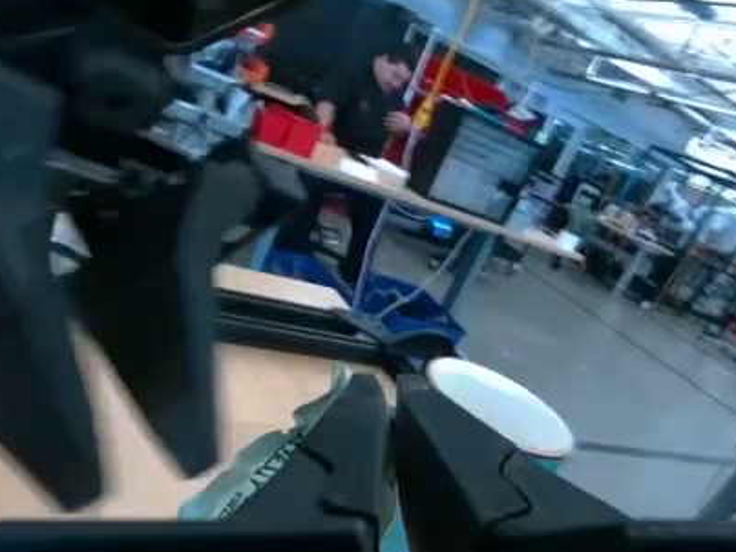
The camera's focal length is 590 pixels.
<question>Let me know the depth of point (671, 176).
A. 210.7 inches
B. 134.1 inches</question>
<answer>A</answer>
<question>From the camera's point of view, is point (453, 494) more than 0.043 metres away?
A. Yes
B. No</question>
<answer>A</answer>
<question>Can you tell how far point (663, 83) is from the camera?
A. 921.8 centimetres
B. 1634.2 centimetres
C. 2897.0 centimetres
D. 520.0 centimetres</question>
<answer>D</answer>
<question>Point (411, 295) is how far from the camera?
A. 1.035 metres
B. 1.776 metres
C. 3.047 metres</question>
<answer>C</answer>
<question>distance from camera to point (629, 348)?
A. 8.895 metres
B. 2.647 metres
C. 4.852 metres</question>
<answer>C</answer>
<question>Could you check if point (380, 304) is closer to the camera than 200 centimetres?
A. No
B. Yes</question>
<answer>A</answer>
